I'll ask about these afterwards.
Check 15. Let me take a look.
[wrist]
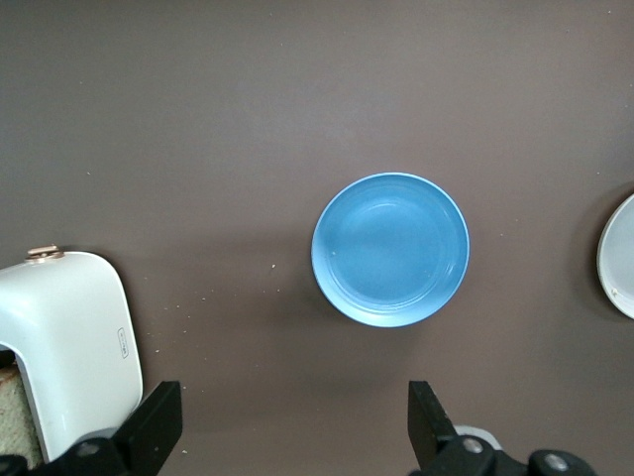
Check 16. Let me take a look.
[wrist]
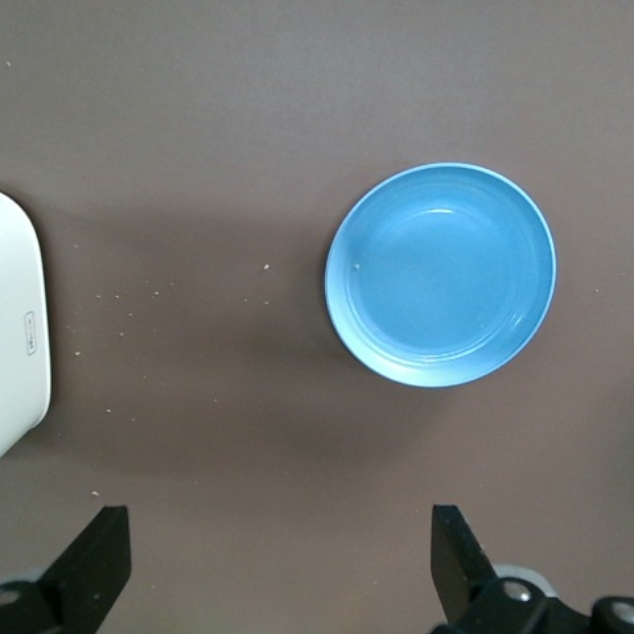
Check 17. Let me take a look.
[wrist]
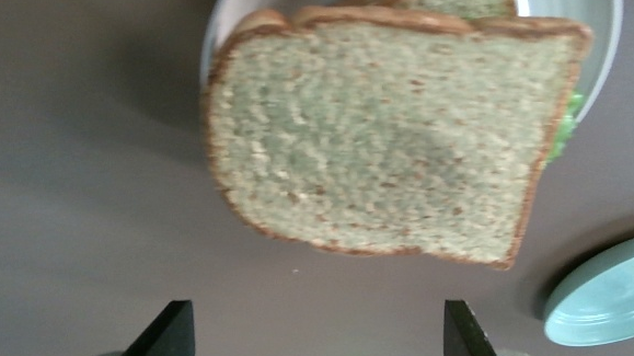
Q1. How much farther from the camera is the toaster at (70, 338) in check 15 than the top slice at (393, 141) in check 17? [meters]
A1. 0.231

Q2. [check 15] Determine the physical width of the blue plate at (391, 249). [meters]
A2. 0.199

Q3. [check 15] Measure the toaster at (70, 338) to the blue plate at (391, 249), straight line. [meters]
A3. 0.371

